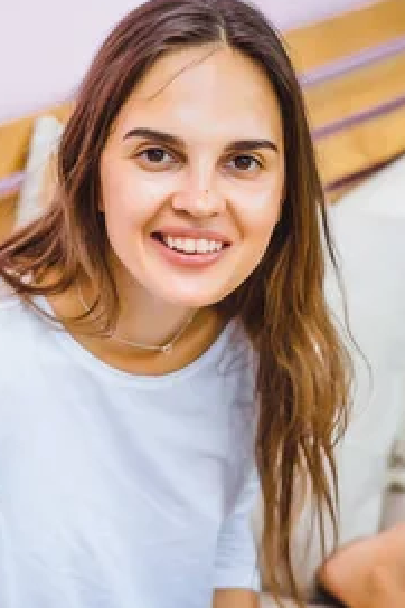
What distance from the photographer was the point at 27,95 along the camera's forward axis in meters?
2.21

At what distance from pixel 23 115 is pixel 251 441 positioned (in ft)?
2.36

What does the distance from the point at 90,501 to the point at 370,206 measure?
3.24ft

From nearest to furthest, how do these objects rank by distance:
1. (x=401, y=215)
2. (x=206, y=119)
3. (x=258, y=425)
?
(x=206, y=119), (x=258, y=425), (x=401, y=215)

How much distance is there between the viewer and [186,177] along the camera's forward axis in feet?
4.45

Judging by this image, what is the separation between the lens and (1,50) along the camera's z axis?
2.16 metres

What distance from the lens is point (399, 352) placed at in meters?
2.16

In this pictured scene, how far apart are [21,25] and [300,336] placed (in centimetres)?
81

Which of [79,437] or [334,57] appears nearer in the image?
[79,437]

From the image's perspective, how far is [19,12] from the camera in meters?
2.17

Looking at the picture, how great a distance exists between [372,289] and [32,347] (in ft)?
2.59

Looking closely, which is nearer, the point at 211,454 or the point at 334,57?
the point at 211,454

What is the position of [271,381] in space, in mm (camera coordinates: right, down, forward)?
(66, 74, 1578)

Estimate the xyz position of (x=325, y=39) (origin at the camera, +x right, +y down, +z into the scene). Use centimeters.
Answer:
(18, -40, 250)

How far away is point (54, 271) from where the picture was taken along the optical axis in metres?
1.49

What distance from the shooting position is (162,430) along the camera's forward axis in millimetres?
1568

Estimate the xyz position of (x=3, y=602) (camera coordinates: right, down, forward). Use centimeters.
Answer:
(-19, 28, 153)

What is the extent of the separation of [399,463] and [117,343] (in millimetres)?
779

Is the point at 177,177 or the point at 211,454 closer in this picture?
the point at 177,177

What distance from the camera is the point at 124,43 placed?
1.39 metres

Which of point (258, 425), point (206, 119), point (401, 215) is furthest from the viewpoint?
point (401, 215)

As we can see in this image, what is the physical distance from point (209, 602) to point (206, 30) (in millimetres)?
629

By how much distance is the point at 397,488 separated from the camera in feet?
7.16
